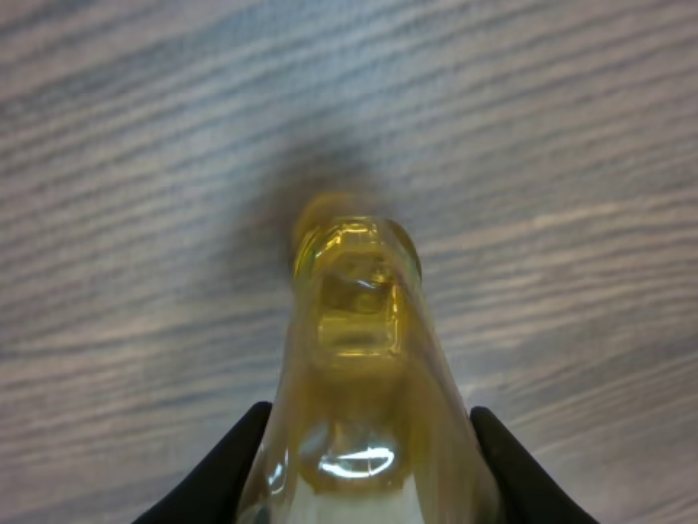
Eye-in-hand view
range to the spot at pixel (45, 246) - 0.185 m
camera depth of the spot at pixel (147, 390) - 0.201 m
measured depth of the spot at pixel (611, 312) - 0.210 m
